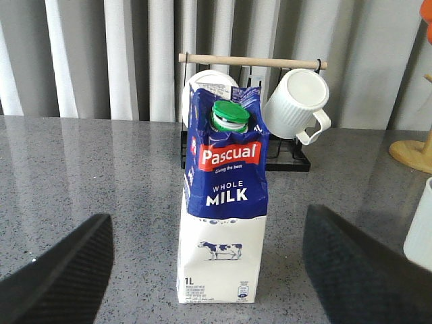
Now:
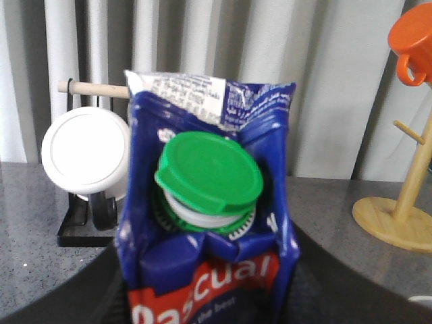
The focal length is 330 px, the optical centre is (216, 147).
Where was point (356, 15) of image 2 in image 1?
out of view
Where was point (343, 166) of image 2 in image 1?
[380, 118]
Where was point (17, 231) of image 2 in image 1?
[151, 160]
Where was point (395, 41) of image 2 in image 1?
[426, 12]
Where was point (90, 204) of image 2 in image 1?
hidden
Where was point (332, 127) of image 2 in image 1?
[371, 85]
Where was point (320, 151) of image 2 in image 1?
[361, 106]
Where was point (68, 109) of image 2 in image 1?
[183, 74]
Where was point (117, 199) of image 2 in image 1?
hidden
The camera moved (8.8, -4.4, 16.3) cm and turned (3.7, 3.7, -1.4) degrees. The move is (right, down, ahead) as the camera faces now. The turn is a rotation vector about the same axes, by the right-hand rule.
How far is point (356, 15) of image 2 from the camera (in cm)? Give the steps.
Same point in image 1: out of view, so can't triangulate
Depth ≈ 53.7 cm
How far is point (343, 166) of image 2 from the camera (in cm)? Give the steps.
Same point in image 1: (380, 118)
Lens distortion: small
Without the rotation = (380, 118) rotated by (-3.7, -3.7, 1.4) degrees = (354, 144)
Shift in y = 144 - 166 = -22 px
Pixels from centre = 144 - 147 = -3 px
Depth = (focal length × move down - pixels from centre × move ahead) / shift = (330 × (-4.4) - (-3) × 16.3) / (-22) = (-1452 - (-48.9)) / (-22) = -1403.1 / (-22) = 63.8 cm
